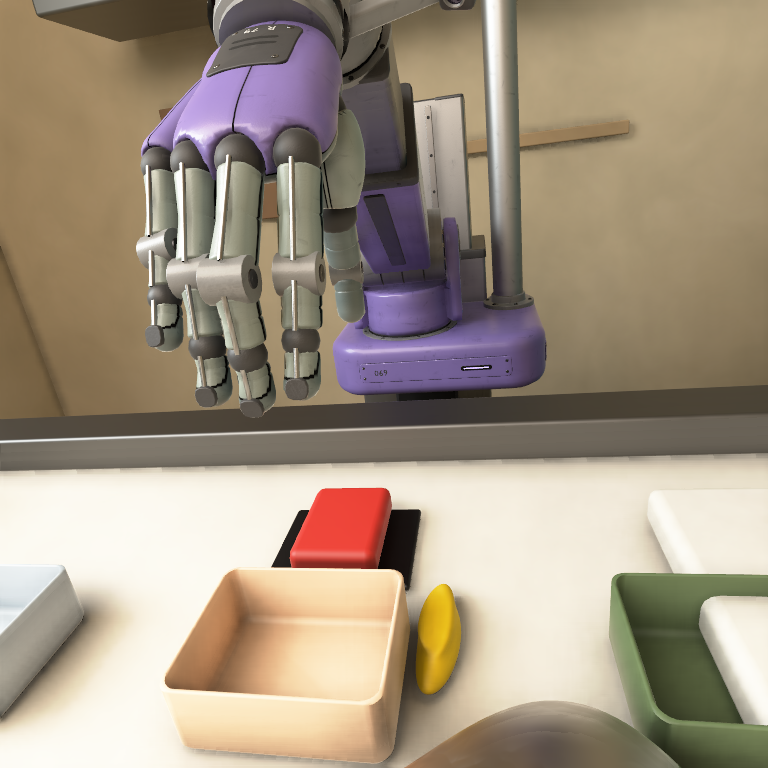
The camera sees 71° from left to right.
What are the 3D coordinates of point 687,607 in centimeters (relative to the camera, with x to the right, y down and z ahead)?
(19.1, 14.0, 34.0)

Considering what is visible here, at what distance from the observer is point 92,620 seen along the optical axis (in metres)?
0.426

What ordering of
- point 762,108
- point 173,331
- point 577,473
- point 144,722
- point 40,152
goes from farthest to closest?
1. point 40,152
2. point 762,108
3. point 577,473
4. point 144,722
5. point 173,331

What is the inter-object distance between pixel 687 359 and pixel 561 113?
3.186 feet

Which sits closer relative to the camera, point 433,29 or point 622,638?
point 622,638

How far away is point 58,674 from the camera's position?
381 millimetres

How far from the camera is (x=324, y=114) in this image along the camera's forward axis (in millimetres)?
198

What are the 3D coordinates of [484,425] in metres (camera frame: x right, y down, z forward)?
(0.104, 0.043, 0.559)

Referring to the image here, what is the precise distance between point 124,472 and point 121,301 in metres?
1.809

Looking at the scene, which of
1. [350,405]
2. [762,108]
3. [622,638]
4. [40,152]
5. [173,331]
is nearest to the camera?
[173,331]

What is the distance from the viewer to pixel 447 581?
41.9 centimetres

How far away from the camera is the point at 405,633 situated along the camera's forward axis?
355 millimetres

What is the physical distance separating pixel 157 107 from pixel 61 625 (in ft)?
6.476

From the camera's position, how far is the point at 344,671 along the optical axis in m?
0.352

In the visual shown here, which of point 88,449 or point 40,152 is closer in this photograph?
point 88,449

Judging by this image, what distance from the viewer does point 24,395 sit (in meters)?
2.288

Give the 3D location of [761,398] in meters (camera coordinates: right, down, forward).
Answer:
(0.375, 0.014, 0.537)

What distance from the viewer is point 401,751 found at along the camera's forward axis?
0.993ft

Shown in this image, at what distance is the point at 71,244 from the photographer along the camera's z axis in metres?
2.160

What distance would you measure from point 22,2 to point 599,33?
1906 millimetres

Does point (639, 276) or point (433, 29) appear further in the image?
point (639, 276)

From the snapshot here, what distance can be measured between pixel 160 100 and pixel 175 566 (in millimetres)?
1924

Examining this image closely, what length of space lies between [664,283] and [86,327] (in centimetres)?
228.1
